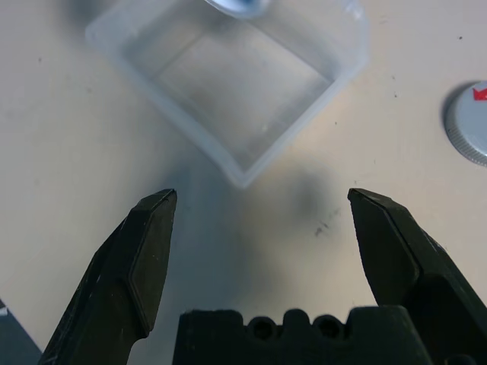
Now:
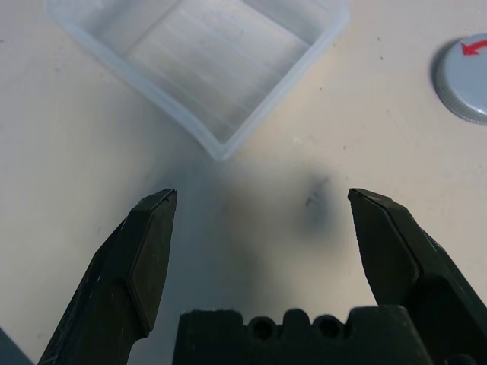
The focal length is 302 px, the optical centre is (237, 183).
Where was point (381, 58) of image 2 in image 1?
[395, 97]
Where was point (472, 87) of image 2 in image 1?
[481, 131]
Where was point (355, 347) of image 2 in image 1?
on the gripper
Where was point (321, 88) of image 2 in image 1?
[337, 122]
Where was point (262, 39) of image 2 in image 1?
[283, 72]
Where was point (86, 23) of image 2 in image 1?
[118, 46]
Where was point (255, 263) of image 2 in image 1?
[265, 286]
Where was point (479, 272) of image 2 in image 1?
hidden
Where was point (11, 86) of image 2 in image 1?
[45, 100]
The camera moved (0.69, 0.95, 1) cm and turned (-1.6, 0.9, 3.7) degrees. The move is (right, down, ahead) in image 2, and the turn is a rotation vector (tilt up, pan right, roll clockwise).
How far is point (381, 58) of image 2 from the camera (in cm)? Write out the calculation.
In image 1: (395, 97)
Lens distortion: small
Without the rotation = (395, 97) rotated by (1.6, -0.9, -3.7) degrees = (384, 79)
Shift in y = 79 − 58 = 21 px
Pixels from centre = 79 − 183 = -104 px
Depth = (focal length × move down − pixels from centre × move ahead) / shift = (302 × 0.95 − (-104) × 1) / 21 = (286.9 − (-104)) / 21 = 390.9 / 21 = 18.6 cm
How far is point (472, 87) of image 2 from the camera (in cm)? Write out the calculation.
In image 1: (481, 131)
Lens distortion: small
Without the rotation = (481, 131) rotated by (1.6, -0.9, -3.7) degrees = (471, 108)
Shift in y = 108 − 87 = 21 px
Pixels from centre = 108 − 183 = -75 px
Depth = (focal length × move down − pixels from centre × move ahead) / shift = (302 × 0.95 − (-75) × 1) / 21 = (286.9 − (-75)) / 21 = 361.9 / 21 = 17.2 cm
